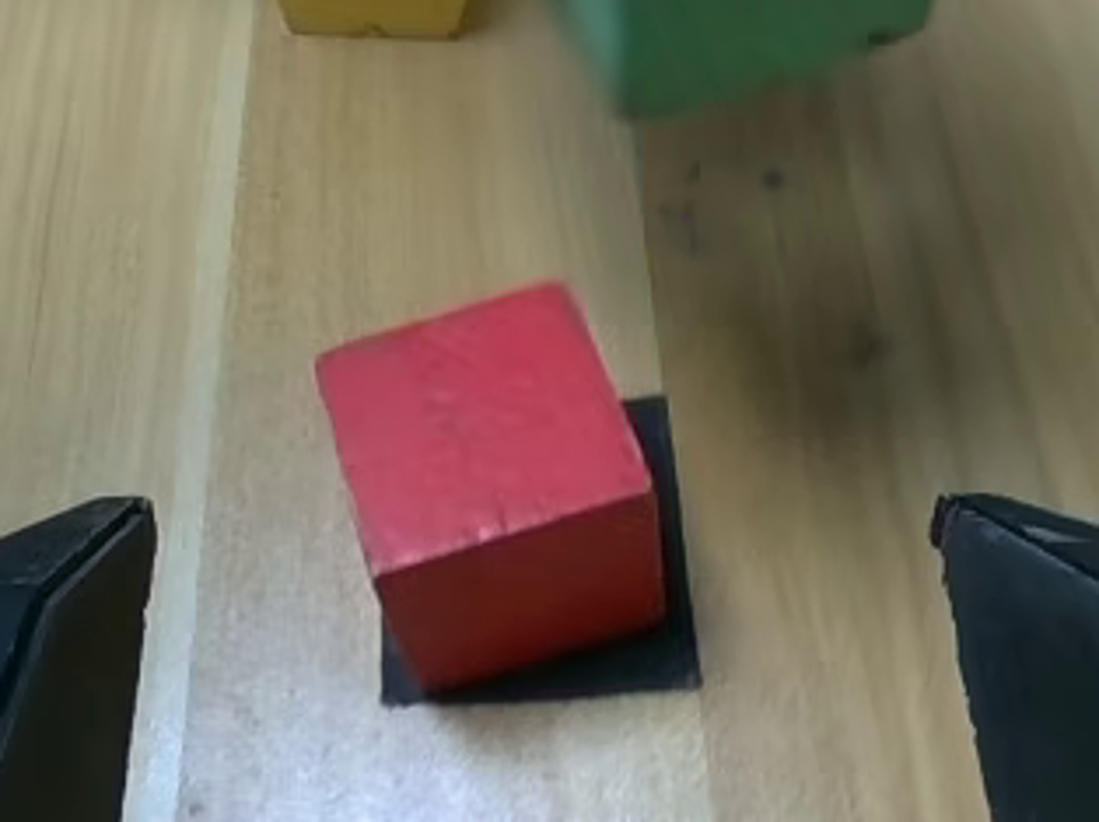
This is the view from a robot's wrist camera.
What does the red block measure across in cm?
It's about 4.0 centimetres across.
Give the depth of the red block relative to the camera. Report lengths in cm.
18.9 centimetres from the camera.
